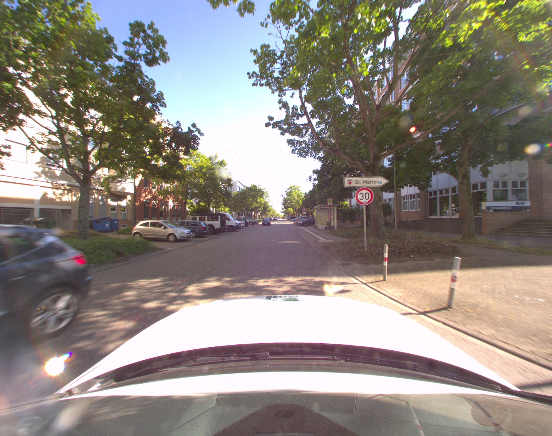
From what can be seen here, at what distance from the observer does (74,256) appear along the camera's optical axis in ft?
10.2

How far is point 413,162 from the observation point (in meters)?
13.3

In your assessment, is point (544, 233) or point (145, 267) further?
point (544, 233)

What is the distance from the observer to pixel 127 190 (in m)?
22.2

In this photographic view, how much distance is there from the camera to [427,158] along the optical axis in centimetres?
1102

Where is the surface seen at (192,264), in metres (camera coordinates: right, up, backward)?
(-2.92, -1.59, -6.95)

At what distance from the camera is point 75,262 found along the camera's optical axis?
303 centimetres

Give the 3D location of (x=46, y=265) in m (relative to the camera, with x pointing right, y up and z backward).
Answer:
(-3.08, -0.63, -2.73)

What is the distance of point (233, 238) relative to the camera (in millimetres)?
16276

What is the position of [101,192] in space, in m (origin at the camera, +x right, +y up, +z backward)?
(-17.92, 2.45, -20.71)

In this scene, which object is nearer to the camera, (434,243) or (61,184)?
(434,243)

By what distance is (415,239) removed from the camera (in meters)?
7.44

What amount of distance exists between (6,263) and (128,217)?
2642 cm

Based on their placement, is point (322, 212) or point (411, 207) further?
point (411, 207)

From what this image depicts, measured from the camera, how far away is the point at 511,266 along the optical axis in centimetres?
537

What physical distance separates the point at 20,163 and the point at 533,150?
95.6 feet

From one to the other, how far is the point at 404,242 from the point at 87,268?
28.4 feet

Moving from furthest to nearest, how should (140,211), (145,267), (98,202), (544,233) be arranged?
1. (140,211)
2. (98,202)
3. (544,233)
4. (145,267)

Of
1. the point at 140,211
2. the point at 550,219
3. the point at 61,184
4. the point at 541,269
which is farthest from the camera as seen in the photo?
the point at 140,211

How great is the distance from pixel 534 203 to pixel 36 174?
115 feet

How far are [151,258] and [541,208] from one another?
22653 millimetres

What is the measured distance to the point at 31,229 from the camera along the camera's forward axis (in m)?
2.78

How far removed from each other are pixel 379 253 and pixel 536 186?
16958 millimetres
